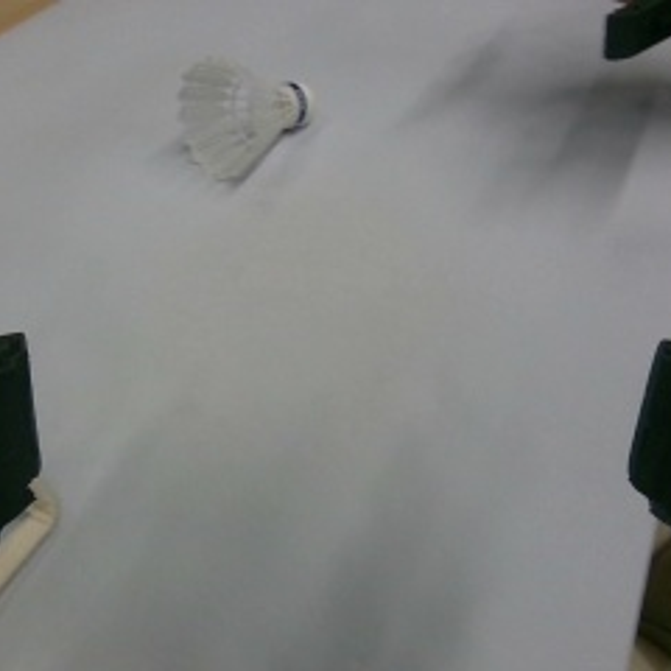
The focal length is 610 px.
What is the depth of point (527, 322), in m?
0.276
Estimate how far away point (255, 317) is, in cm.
28.0
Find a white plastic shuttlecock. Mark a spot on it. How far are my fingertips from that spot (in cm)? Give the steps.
Where the fingertips would meet: at (328, 376), depth ≈ 11.4 cm
White plastic shuttlecock: at (241, 107), depth ≈ 34.0 cm
Ahead = object depth − fingertip depth = 34.0 − 11.4 = 22.6 cm
Right of the fingertips ≈ -2.9 cm
Down from the fingertips ≈ -13.6 cm
Distance = √(ahead² + right² + down²) = √(22.6² + (-2.9)² + (-13.6)²) = 26.5 cm
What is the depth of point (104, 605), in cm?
20.3
